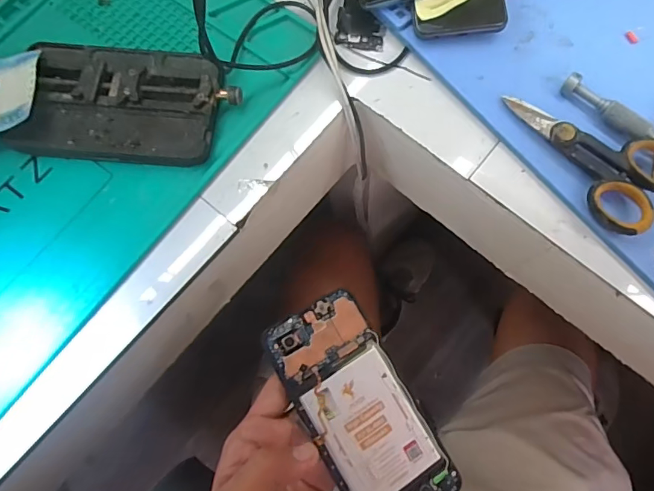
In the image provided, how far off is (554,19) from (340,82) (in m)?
0.191

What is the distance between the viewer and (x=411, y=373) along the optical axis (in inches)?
40.40

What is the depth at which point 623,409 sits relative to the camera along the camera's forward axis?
930 mm

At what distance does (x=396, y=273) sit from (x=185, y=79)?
673mm

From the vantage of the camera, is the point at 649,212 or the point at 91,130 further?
the point at 91,130

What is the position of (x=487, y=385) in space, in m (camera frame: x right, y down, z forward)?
(0.208, 0.179, 0.568)

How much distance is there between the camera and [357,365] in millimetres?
323

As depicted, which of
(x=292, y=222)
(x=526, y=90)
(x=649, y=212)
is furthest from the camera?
(x=292, y=222)

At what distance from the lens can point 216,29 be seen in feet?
1.239

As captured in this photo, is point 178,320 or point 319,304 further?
point 178,320

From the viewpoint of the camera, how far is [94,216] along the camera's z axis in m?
0.351

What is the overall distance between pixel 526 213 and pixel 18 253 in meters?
0.369

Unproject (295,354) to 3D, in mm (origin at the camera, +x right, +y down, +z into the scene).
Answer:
(-20, 76, 324)

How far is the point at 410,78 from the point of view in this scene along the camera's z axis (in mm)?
363

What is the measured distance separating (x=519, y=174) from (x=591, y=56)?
4.86 inches

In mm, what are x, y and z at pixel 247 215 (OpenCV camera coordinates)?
(-57, -23, 351)

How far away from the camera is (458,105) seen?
0.355 m

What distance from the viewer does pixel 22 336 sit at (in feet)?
1.094

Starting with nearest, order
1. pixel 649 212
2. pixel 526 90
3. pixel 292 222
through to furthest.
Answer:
pixel 649 212, pixel 526 90, pixel 292 222

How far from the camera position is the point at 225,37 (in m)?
0.376

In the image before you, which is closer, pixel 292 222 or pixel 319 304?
pixel 319 304

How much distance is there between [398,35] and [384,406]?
29.0 centimetres

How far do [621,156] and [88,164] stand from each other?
0.395m
